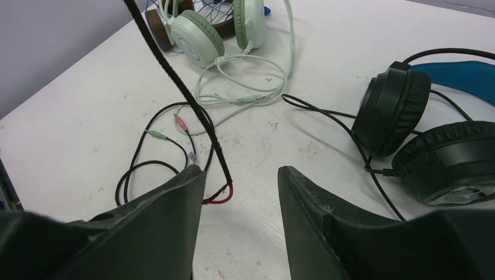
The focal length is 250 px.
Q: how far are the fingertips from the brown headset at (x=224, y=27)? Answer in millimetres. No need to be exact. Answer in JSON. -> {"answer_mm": 419}
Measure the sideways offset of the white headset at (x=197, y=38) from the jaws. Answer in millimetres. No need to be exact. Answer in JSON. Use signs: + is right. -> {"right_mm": -74}
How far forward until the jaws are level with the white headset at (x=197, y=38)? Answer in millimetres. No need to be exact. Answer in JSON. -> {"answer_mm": 303}
